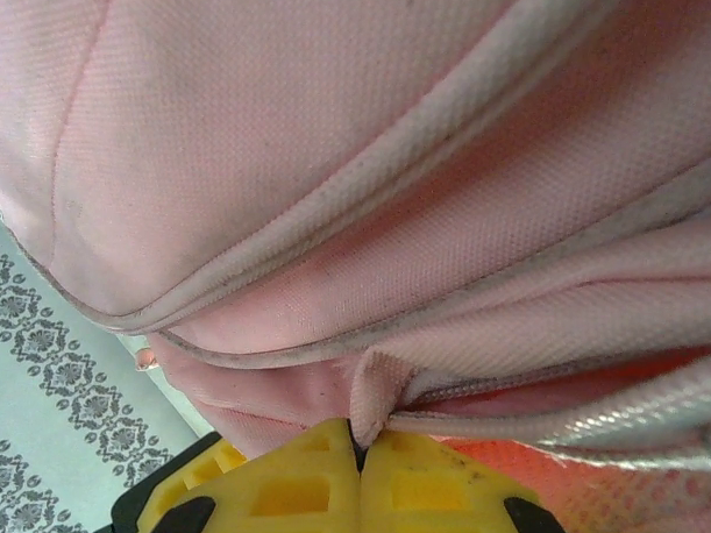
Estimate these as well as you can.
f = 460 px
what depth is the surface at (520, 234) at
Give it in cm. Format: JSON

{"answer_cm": 7.2}

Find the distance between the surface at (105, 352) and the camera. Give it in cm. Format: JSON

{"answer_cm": 66.8}

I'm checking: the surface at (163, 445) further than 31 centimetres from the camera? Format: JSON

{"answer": true}

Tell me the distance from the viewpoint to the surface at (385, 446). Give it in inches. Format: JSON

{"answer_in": 3.1}

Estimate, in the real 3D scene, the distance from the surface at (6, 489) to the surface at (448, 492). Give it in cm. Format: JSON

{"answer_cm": 71.9}

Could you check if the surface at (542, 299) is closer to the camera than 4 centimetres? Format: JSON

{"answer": false}

